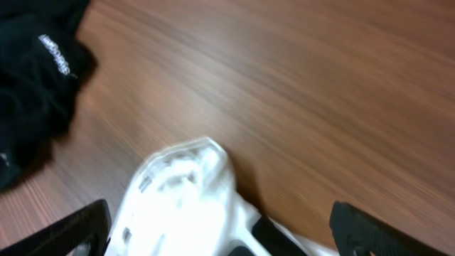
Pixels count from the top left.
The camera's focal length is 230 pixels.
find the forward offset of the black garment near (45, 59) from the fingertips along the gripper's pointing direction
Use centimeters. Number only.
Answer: 22.1
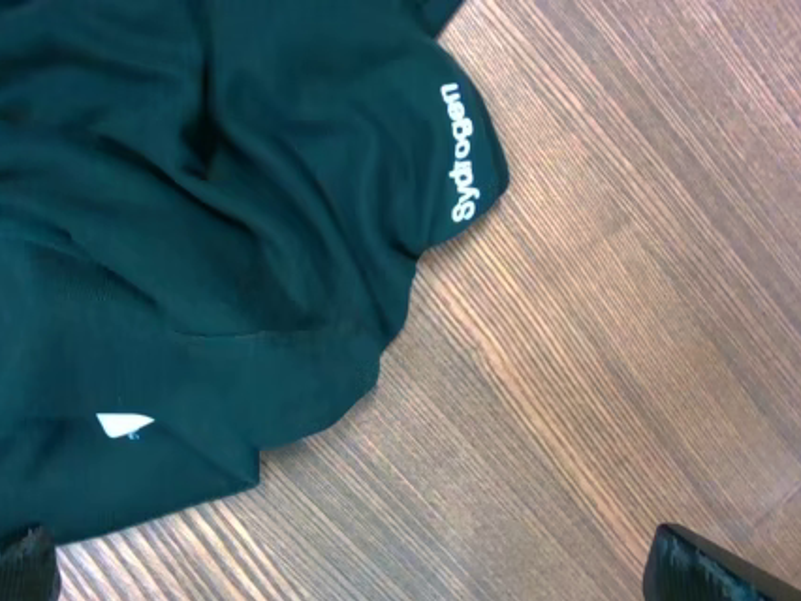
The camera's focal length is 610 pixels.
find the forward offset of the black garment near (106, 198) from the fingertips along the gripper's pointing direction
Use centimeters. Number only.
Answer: 12.2
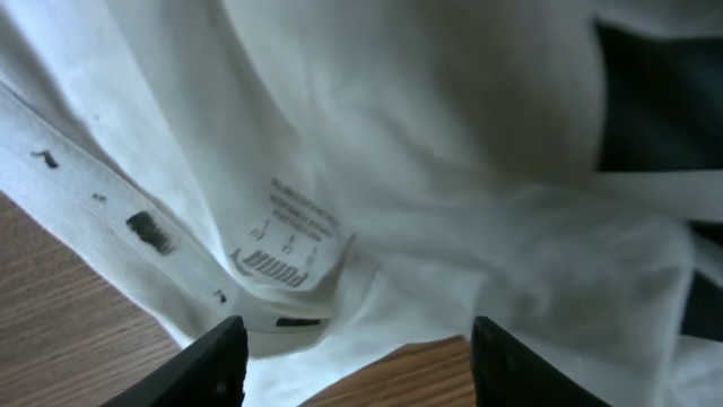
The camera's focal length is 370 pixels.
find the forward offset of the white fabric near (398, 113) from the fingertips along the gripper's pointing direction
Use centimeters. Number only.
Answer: 5.4
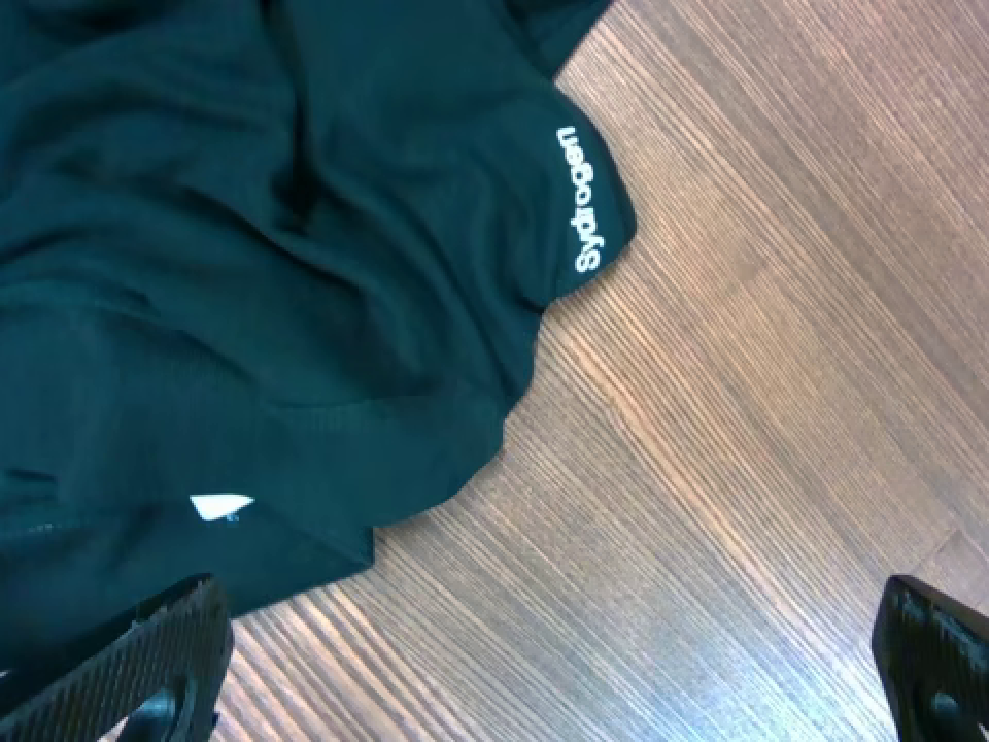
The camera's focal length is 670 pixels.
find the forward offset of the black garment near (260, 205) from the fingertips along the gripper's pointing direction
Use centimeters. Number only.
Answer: 12.7
